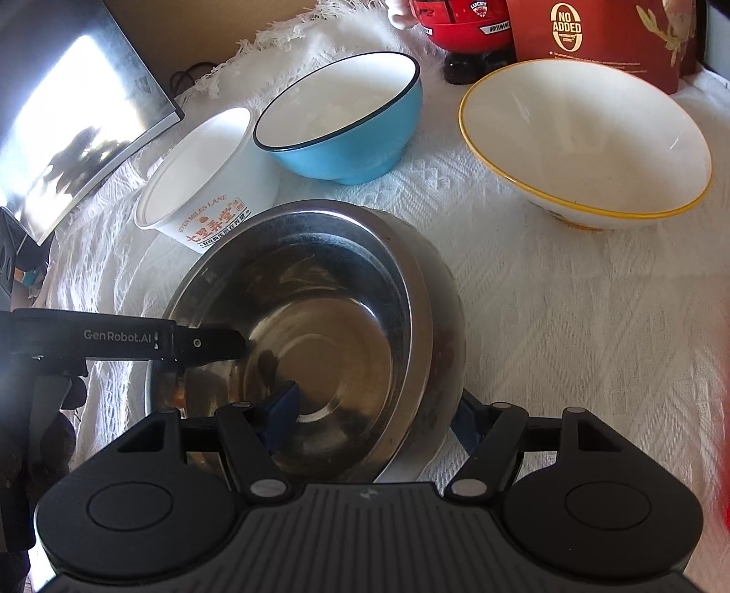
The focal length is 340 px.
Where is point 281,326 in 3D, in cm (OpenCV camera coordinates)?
(-4.6, 1.0, 17.6)

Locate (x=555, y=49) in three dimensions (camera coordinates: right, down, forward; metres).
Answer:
(0.161, -0.222, 0.198)

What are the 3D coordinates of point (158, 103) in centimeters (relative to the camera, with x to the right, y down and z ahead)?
(-26.0, -25.1, 30.5)

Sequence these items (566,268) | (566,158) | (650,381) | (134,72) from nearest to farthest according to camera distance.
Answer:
(650,381)
(566,268)
(566,158)
(134,72)

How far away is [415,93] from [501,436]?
0.216m

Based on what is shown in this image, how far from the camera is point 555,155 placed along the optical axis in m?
0.196

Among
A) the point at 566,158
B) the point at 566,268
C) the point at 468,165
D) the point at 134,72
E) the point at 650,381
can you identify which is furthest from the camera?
the point at 134,72

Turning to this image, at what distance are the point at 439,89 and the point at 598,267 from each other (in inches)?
9.54

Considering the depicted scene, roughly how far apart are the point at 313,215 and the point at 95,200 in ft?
1.645

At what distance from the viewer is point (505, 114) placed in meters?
0.177

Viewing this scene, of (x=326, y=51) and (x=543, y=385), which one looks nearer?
(x=543, y=385)

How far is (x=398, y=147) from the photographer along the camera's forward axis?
22.9cm

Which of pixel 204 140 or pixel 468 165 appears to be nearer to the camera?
pixel 468 165

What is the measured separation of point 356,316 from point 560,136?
0.610ft

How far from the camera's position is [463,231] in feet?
0.693

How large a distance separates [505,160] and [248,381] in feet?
0.613

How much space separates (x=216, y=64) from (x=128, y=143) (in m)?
0.175

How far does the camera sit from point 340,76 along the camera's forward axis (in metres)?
0.259

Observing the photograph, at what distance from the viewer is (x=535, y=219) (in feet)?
0.637

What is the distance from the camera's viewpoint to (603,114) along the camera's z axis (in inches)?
6.30

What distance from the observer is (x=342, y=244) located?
146 mm

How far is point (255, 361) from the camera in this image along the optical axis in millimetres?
175

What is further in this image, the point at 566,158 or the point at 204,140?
the point at 204,140
